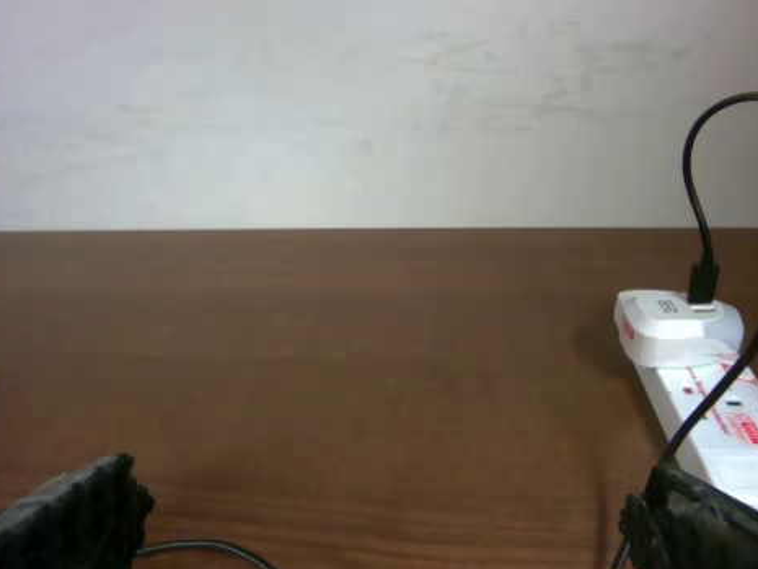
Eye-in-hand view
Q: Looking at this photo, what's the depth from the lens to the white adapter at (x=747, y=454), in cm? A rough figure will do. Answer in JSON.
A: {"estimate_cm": 28}
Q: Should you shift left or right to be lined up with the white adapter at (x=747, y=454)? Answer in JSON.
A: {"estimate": "right"}
